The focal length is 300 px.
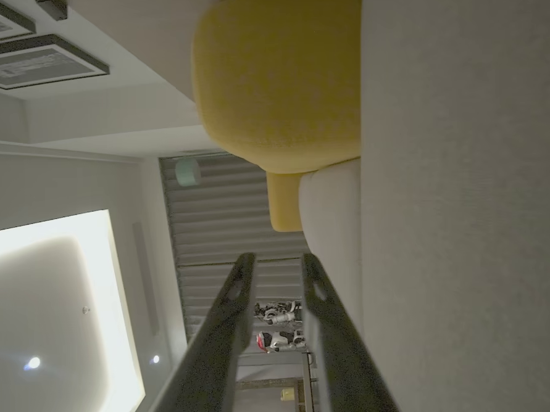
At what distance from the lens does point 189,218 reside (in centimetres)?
384.1

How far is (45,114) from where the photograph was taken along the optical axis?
182.1 cm

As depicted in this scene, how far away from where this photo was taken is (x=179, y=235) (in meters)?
3.855

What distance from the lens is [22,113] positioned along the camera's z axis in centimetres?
181.2

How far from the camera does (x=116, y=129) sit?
185.6 centimetres

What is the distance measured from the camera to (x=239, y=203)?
3862mm

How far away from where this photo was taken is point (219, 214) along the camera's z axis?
3845mm

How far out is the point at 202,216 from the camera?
12.600ft

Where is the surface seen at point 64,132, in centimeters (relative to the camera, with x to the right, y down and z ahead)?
(-125.1, -43.4, 184.1)

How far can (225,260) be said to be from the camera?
12.891 ft
